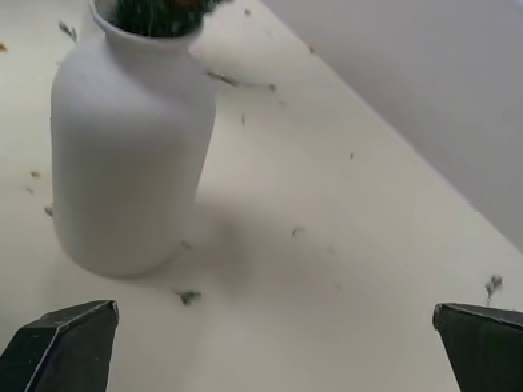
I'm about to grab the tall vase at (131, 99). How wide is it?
The tall vase at (131, 99) is roughly 0.075 m across.
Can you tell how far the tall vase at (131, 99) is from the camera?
The camera sees the tall vase at (131, 99) at a depth of 0.225 m.
